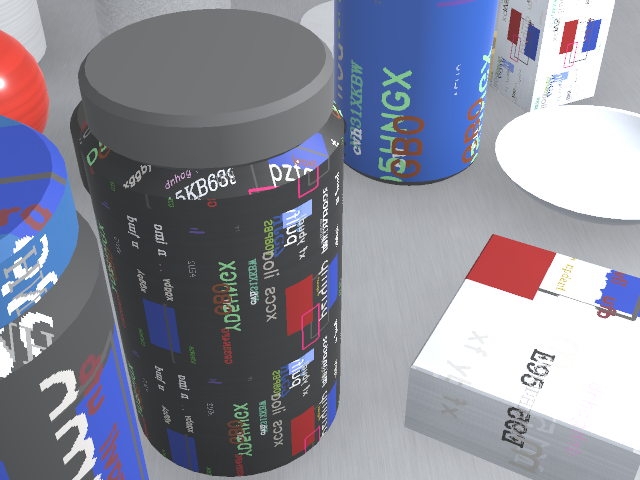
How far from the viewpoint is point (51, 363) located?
0.14 m

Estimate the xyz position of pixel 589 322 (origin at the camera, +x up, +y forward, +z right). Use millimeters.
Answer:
(-28, 280, 91)

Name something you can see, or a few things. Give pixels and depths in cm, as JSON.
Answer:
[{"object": "jar", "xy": [221, 230], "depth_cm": 20.2}]

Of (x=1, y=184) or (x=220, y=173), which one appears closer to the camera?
(x=1, y=184)

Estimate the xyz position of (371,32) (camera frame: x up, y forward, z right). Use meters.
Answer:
(0.089, 0.355, 0.022)

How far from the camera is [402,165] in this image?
389mm

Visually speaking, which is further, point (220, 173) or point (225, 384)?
point (225, 384)

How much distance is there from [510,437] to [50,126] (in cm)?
30.4

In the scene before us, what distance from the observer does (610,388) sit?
0.843ft

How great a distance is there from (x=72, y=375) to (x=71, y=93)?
1.197 feet

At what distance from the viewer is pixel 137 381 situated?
254 mm

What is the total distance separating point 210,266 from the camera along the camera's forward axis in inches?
8.20

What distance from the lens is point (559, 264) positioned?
0.999 feet

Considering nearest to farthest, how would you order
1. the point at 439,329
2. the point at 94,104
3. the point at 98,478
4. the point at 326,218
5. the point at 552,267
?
the point at 98,478
the point at 94,104
the point at 326,218
the point at 439,329
the point at 552,267

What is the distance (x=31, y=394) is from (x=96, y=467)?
0.097 feet

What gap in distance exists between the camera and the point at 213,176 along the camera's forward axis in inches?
7.73

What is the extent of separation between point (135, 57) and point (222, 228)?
1.98 inches

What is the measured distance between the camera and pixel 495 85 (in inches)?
18.70
